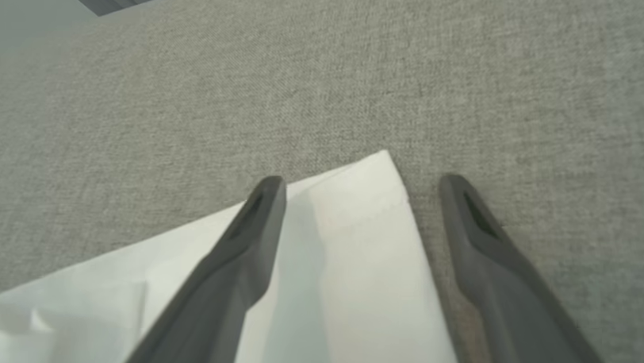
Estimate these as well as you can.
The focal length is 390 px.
Find the distance between the surface at [149, 268] and the camera.
Answer: 12.1 centimetres
Is distance camera to the surface at [580, 303] smaller than 20 centimetres?
Answer: yes
camera to the surface at [574, 2] longer than camera to the surface at [55, 4]?
Answer: no
Tell me the distance from the viewpoint to the surface at [515, 50].
Answer: 10.0 centimetres
Which sits in front relative to the camera, the surface at [509, 235] or the surface at [265, 160]?
Answer: the surface at [509, 235]
